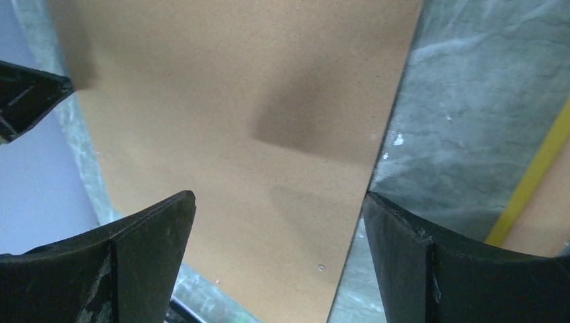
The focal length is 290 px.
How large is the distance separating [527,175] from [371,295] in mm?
115

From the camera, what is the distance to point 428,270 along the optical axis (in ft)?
0.258

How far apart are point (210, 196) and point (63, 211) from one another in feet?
1.123

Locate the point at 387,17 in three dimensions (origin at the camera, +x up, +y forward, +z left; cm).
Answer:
(5.5, 11.2, -3.8)

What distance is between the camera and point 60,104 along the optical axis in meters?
0.342

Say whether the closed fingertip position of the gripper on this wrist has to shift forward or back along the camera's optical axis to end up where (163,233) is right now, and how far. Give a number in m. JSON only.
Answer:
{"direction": "back", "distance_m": 0.038}

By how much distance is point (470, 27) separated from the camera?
99 mm

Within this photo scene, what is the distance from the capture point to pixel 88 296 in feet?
0.231

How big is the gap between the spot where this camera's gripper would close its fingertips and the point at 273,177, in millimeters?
37

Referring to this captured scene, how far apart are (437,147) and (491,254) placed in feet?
0.205

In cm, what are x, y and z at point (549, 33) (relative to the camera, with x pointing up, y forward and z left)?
(3.9, 8.9, -8.0)

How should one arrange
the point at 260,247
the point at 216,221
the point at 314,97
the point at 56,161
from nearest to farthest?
the point at 314,97
the point at 260,247
the point at 216,221
the point at 56,161

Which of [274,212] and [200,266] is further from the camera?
[200,266]

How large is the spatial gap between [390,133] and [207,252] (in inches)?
8.84

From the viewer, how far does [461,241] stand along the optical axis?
81 millimetres

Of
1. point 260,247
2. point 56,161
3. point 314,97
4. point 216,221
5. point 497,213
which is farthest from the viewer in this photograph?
point 56,161

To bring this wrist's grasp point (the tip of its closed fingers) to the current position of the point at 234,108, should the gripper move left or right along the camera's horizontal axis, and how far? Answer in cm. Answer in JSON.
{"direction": "left", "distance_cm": 2.8}

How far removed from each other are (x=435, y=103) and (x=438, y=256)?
6.6cm

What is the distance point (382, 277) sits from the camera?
11.9 centimetres

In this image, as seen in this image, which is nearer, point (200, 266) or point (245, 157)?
point (245, 157)

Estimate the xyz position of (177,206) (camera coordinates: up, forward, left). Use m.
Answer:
(-0.020, 0.126, 0.049)

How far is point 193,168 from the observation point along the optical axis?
0.234 m

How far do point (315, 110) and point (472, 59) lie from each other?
70mm

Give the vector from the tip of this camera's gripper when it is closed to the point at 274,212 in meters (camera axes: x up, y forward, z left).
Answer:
(-0.017, 0.051, 0.005)

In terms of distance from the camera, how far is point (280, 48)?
0.144 meters

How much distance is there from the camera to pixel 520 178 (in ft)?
0.359

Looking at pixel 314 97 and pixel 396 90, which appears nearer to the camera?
pixel 396 90
